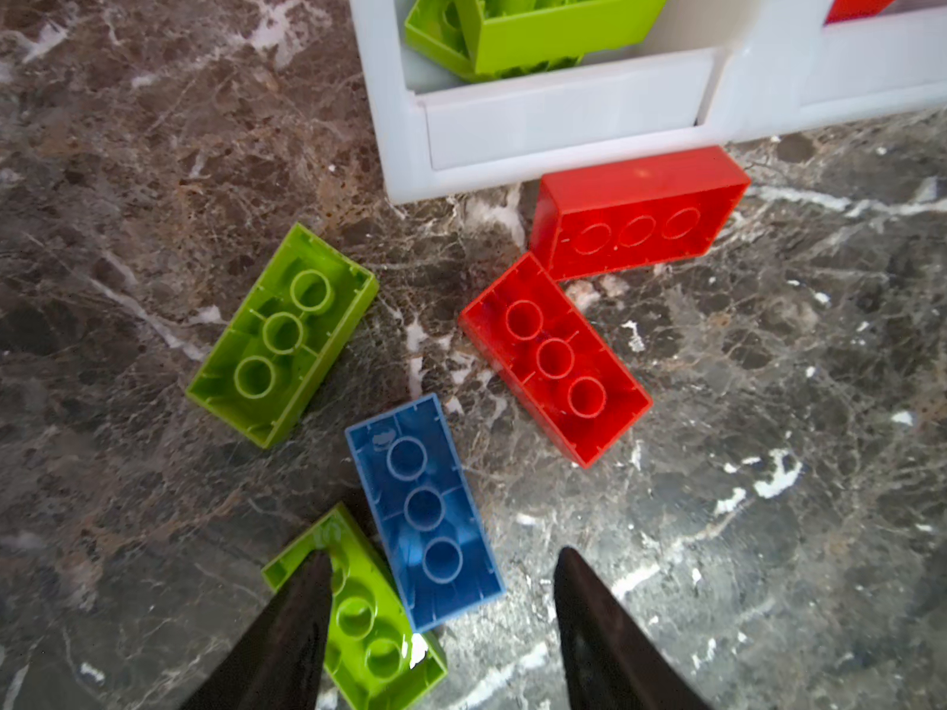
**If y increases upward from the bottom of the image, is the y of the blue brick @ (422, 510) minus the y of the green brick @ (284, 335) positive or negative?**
negative

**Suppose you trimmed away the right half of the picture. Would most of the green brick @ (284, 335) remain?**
yes

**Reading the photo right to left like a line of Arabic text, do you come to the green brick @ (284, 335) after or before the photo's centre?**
after

